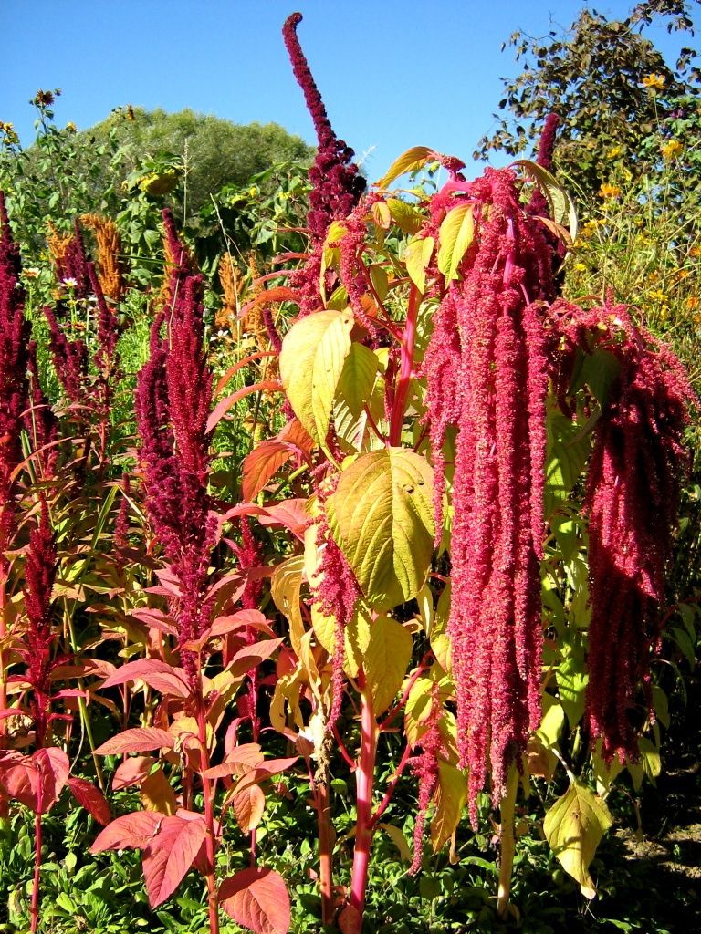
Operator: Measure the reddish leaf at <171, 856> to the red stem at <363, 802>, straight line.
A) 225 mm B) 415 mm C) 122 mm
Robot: A
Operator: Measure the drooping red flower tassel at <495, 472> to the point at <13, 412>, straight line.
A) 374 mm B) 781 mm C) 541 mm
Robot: B
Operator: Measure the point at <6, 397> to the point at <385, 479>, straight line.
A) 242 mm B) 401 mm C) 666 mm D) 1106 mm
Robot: C
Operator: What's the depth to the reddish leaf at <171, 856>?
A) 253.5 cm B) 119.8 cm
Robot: B
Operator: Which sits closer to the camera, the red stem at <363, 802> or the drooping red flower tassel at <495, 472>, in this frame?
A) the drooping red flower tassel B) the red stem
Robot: A
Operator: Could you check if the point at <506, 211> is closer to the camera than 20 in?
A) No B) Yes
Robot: A
